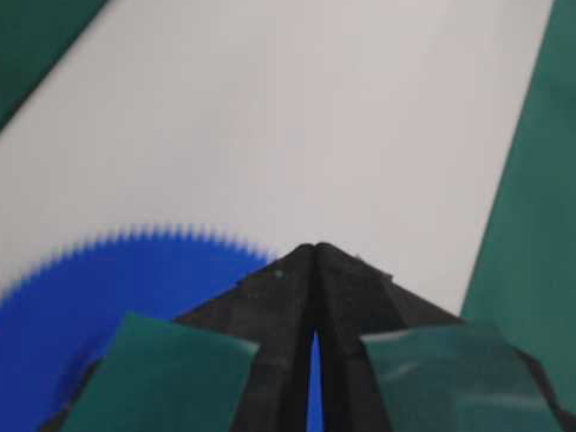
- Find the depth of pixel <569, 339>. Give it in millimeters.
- 289 mm
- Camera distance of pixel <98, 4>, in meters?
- 0.356 m
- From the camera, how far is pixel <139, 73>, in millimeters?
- 332 mm
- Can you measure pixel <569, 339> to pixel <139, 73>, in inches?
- 8.3 in
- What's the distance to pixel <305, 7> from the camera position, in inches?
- 14.7 in
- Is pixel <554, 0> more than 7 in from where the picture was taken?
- Yes
